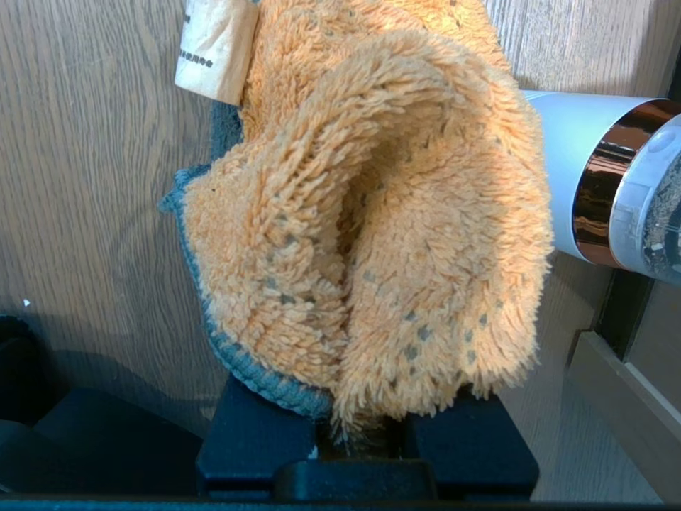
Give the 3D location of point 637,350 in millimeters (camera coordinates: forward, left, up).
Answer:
(432, -268, -86)

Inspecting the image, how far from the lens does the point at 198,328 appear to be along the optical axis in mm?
464

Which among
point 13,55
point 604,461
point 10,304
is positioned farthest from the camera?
point 604,461

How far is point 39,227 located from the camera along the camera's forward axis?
1.351ft

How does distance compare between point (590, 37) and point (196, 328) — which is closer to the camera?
point (590, 37)

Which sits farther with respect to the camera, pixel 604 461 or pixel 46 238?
pixel 604 461

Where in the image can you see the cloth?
(373, 226)

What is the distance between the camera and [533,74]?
1.214 ft

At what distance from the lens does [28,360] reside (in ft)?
1.460

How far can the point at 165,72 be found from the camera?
14.12 inches

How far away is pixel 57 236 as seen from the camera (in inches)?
16.40

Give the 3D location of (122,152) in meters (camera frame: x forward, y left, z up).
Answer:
(0.385, 0.191, 0.090)

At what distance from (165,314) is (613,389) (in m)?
0.437

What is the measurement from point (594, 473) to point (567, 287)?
0.267 metres

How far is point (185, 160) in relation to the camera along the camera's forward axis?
1.278 feet

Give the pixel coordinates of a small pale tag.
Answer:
(213, 50)

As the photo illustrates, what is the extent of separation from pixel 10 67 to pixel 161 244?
18.9 centimetres

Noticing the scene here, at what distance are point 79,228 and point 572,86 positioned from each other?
44.6 cm

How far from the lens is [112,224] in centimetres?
41.3
